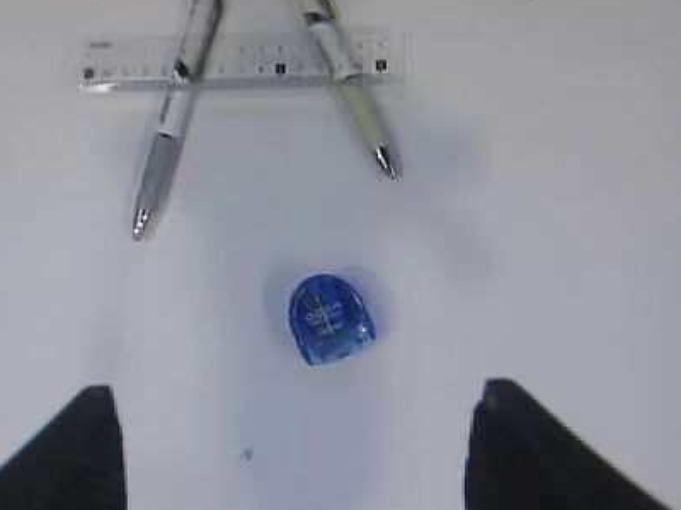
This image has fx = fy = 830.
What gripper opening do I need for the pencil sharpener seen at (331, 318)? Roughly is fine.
About 4 cm, judging by the image.
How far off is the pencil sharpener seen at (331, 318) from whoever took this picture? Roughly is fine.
The pencil sharpener seen at (331, 318) sits about 38 cm away.
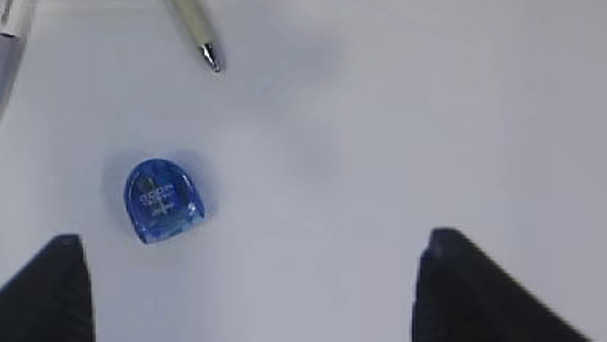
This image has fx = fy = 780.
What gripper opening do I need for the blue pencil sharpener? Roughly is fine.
About 3 cm, judging by the image.
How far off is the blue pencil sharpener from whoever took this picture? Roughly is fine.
The blue pencil sharpener sits about 40 cm away.
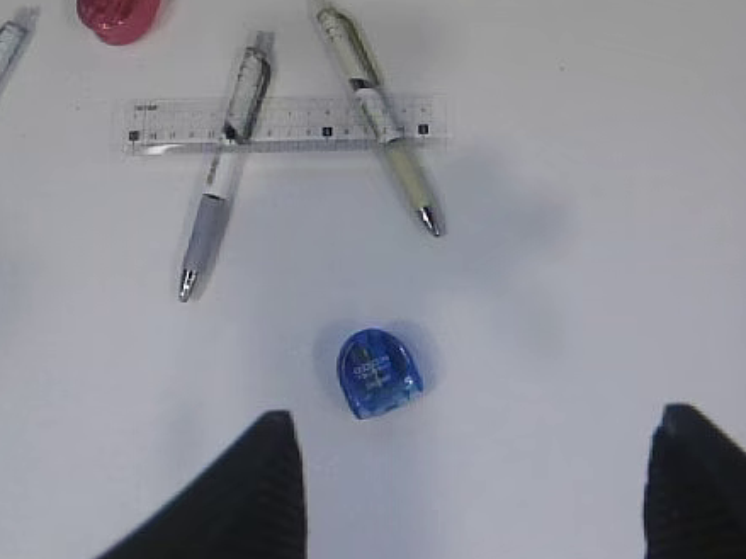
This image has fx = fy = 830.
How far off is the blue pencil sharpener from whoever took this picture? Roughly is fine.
The blue pencil sharpener sits about 40 cm away.
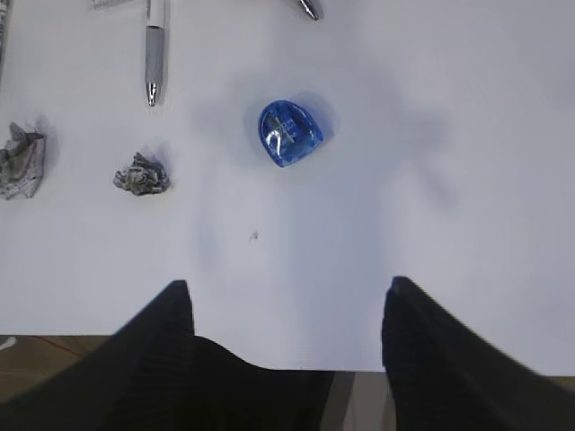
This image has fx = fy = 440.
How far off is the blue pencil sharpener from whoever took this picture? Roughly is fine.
The blue pencil sharpener sits about 28 cm away.
